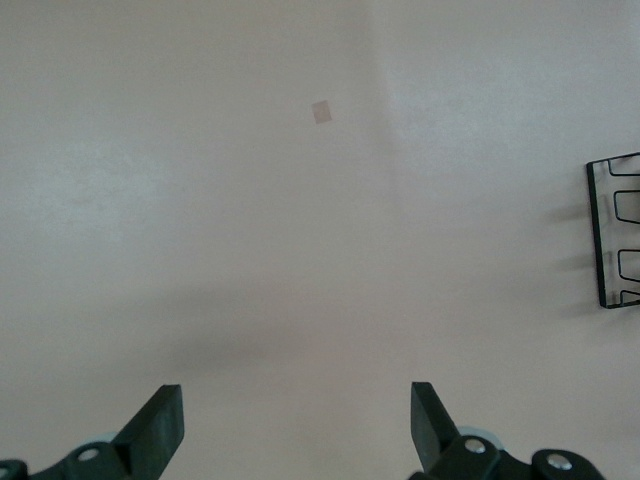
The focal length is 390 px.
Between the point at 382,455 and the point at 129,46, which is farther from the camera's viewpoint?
the point at 382,455

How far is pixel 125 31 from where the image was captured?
552 millimetres

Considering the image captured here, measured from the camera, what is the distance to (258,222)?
584 millimetres

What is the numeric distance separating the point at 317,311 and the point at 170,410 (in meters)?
0.465

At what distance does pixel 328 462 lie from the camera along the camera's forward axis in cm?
62.9

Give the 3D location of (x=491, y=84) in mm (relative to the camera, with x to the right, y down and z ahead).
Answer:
(244, -232, 558)

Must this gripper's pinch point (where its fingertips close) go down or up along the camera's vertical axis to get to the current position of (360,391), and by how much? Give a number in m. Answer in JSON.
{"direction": "down", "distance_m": 0.172}

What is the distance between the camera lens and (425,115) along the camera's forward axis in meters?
0.564

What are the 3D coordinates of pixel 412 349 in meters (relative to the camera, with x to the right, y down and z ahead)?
(0.140, 0.165, 0.606)

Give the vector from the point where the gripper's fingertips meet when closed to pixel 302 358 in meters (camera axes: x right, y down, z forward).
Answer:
(-0.022, 0.117, 0.444)

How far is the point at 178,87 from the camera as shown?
0.561 m

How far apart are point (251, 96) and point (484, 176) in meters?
0.363

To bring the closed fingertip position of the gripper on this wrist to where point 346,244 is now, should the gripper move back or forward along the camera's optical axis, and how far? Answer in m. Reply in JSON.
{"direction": "forward", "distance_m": 0.423}

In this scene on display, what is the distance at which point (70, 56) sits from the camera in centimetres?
55.6

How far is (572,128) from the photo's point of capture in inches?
22.21

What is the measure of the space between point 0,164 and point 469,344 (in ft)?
2.507

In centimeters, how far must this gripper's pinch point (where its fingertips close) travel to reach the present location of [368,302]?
44.1

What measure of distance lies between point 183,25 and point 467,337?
0.628m

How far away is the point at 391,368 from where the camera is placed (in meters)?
0.610

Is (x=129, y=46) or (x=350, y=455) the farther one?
(x=350, y=455)

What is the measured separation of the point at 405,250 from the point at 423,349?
160 millimetres

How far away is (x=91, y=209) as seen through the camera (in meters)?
0.583

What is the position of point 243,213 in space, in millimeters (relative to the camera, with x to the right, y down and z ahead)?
(-120, -46, 582)

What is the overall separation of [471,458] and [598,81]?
65.1 cm
